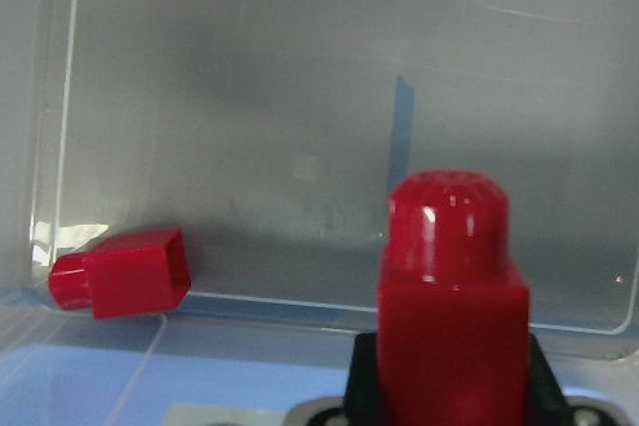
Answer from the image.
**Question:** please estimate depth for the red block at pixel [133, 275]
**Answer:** approximately 0.27 metres

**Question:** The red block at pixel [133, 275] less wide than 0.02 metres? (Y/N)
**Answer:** N

